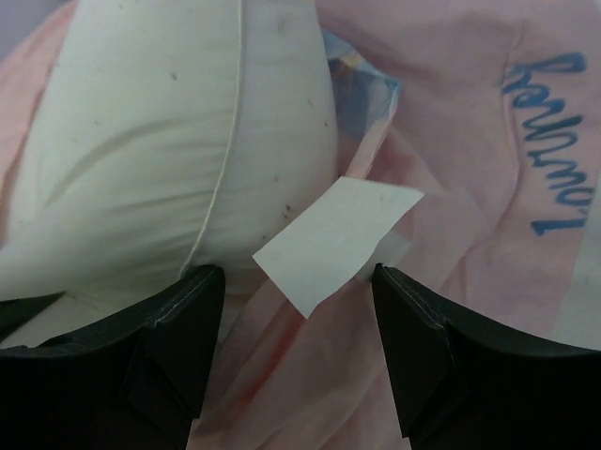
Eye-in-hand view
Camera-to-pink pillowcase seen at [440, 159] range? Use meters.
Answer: Approximately 0.242 metres.
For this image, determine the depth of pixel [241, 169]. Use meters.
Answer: Around 0.137 metres.
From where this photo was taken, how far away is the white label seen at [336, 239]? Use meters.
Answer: Depth: 0.136 metres.
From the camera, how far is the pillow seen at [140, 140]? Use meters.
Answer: Close to 0.127 metres.
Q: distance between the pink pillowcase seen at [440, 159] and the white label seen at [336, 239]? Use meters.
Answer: ~0.140 metres
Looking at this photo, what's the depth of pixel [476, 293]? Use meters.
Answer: It's 0.232 metres away.
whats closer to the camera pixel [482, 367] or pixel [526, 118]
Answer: Pixel [482, 367] is closest.
